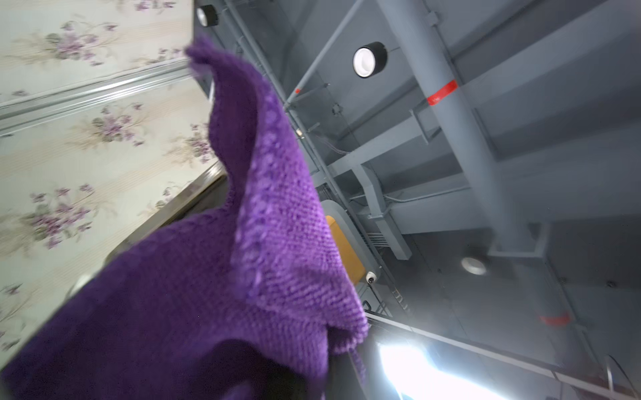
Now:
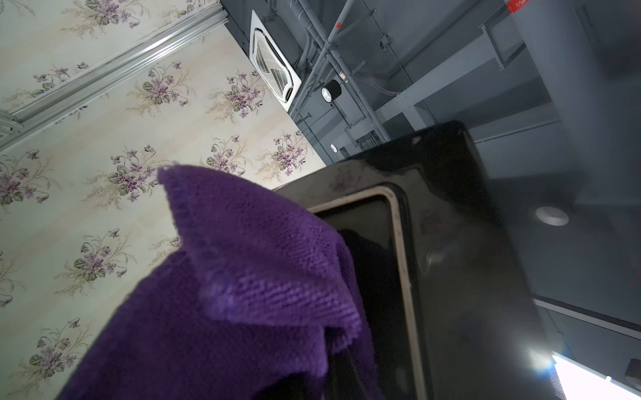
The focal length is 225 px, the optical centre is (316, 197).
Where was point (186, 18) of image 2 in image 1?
[156, 66]
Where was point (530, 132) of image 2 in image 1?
[451, 194]
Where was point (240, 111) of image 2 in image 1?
[200, 157]
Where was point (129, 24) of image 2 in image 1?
[90, 63]
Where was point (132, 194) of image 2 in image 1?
[51, 240]
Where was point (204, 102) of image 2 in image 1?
[162, 145]
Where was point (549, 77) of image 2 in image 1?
[460, 154]
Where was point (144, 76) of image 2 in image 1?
[95, 112]
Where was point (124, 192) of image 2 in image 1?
[41, 236]
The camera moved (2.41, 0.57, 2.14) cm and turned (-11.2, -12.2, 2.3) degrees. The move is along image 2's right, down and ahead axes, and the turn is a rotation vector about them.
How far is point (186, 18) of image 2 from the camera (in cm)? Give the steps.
In image 1: (156, 66)
Lens distortion: small, but non-square pixels can throw off triangulation
Depth ≈ 60.5 cm
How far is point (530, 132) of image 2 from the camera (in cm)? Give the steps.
In image 1: (451, 194)
Lens distortion: small
With the camera's turn undone = (451, 194) rotated by (11.2, 12.2, -2.3) degrees = (531, 137)
Shift in y = 137 - 132 = 5 px, too small to triangulate
Depth ≈ 155.1 cm
